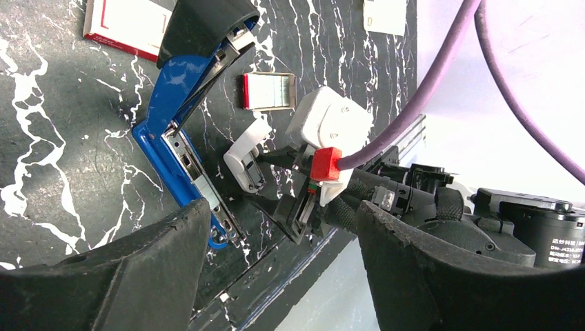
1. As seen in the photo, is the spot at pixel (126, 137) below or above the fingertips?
above
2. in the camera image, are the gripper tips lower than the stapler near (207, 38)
yes
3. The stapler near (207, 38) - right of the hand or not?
no
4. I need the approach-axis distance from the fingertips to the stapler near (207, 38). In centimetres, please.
3.8
